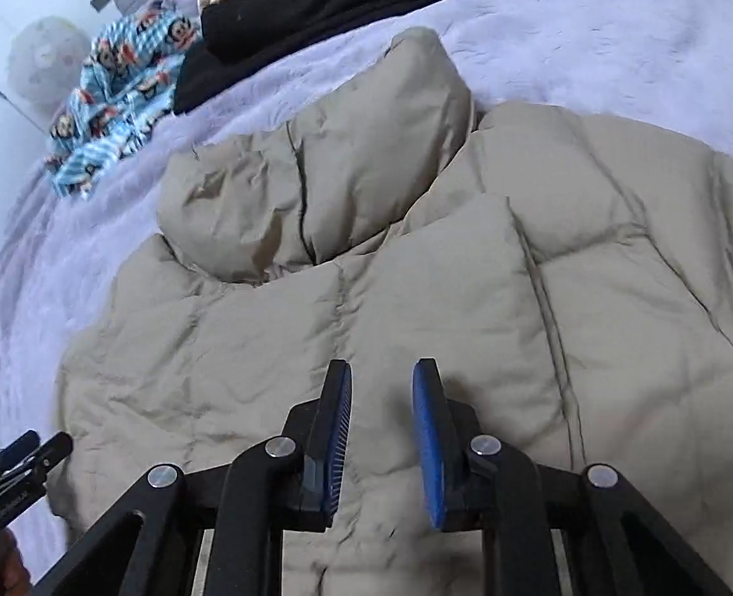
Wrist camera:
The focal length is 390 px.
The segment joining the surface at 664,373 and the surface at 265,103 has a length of 41 centimeters.
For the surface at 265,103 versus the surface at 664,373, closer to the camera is the surface at 664,373.
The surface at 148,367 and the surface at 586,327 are 25 centimeters apart.
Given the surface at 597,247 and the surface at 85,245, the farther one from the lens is the surface at 85,245.
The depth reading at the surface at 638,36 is 20 centimeters.
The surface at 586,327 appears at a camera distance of 14 centimeters.
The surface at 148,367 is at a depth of 23 centimeters.
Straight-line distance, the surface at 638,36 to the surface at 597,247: 23 centimeters.
